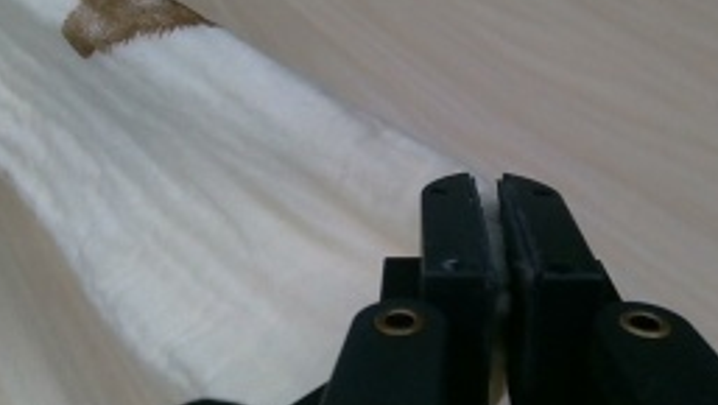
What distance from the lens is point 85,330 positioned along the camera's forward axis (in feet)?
0.718

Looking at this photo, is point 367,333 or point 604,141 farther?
point 604,141

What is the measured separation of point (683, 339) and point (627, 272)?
15.9 centimetres

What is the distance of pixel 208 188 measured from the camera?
0.432 feet

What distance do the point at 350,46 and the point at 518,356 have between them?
241mm

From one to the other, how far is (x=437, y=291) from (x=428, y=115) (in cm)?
19.7

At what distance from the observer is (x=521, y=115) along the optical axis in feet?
0.851

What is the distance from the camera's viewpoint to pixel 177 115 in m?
0.132

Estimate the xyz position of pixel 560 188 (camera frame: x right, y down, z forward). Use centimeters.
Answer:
(8.0, -0.5, 23.4)

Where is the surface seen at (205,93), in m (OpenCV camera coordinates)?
(-0.031, -0.023, 0.128)

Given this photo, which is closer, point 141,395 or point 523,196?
point 523,196

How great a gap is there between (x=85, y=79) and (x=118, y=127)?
0.54 inches

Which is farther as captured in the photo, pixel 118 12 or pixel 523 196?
pixel 118 12

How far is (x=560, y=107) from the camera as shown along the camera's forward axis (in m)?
0.260

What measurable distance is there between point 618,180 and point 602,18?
10.6 cm

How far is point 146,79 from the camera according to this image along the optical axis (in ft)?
0.436

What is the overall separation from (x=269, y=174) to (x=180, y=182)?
0.071 ft

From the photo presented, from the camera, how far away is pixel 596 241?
219 millimetres

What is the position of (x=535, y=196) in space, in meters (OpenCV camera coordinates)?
(0.028, -0.001, 0.094)

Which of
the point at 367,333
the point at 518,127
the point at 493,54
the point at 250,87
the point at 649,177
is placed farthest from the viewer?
the point at 493,54

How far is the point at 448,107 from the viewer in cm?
26.6

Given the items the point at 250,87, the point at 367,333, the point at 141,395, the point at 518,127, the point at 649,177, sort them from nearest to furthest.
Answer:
the point at 367,333 → the point at 250,87 → the point at 141,395 → the point at 649,177 → the point at 518,127

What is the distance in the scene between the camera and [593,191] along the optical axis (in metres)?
0.232
